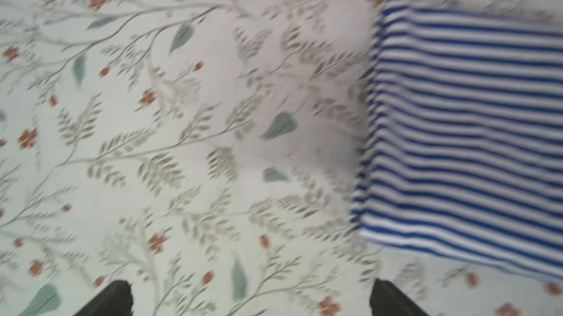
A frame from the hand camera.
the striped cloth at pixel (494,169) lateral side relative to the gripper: Right
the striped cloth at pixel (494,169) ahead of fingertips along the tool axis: 4 inches
